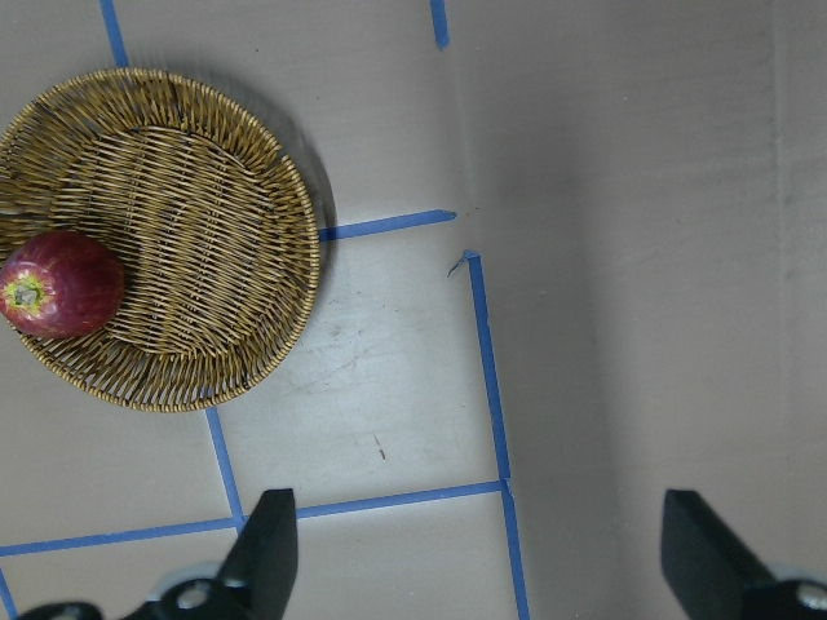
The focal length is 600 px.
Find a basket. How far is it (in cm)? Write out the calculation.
Pixel: (181, 220)
Endpoints: (160, 71), (160, 411)
Apparent span = 411 − 71 = 340 px
Real span ≈ 25.6 cm
Distance from the camera = focal length × real span ÷ apparent span = 600 × 25.6 ÷ 340 = 45.2 cm
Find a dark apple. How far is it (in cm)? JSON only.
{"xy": [60, 283], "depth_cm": 41.2}
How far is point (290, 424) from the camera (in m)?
0.520
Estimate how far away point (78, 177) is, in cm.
46.4
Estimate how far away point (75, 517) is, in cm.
54.7
